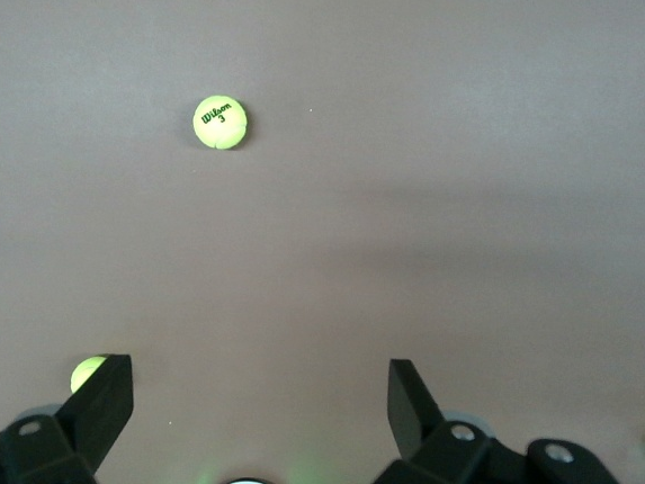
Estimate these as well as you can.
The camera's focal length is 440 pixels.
**Question:** gripper aperture needed for the ball located at 221,118? No need to be exact.
**Answer:** Approximately 67 mm.

**Question:** What's the range from the camera to the ball located at 221,118? No need to be exact.
**Answer:** Approximately 544 mm.

